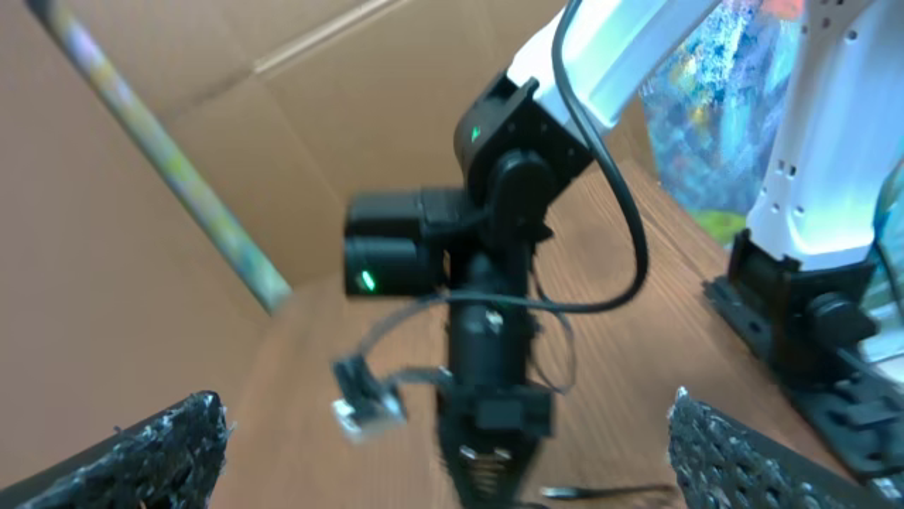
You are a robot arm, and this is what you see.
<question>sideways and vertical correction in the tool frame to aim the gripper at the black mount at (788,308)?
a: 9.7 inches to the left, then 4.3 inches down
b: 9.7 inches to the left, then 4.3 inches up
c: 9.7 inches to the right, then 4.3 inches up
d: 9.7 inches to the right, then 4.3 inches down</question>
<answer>d</answer>
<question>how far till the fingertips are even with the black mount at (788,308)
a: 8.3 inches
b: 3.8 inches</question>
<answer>a</answer>
